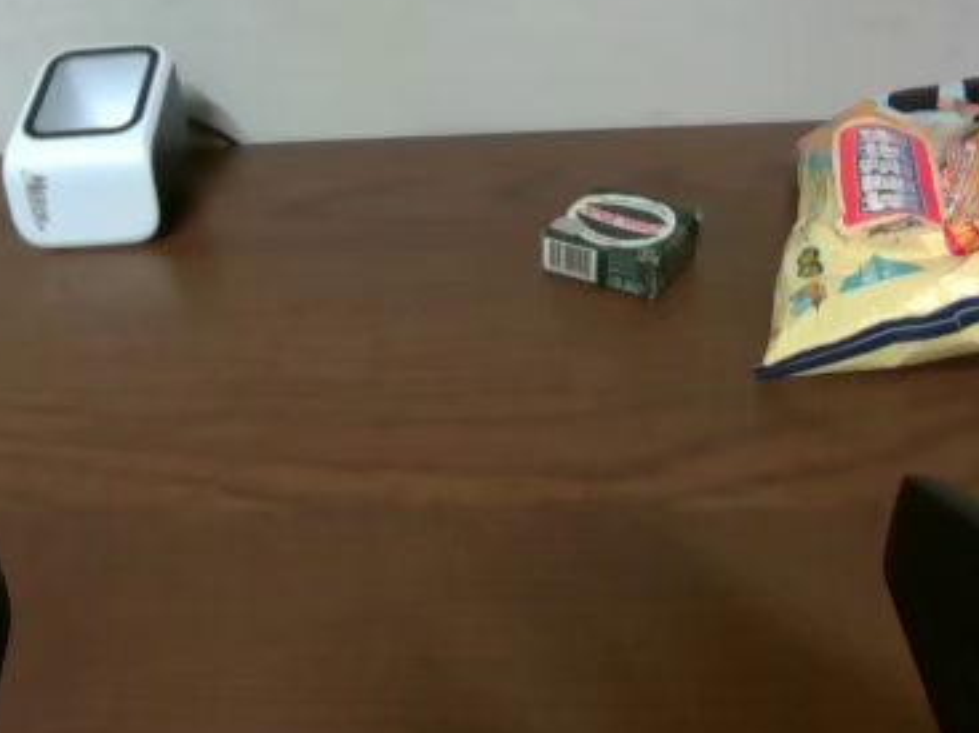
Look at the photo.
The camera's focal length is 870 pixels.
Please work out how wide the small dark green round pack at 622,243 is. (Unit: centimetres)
Roughly 7.1 cm.
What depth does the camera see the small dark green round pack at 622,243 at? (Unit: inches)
Roughly 17.0 in.
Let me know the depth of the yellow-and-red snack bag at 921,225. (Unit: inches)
Roughly 14.7 in.
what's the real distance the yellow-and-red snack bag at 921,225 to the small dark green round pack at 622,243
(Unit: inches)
Roughly 5.1 in.
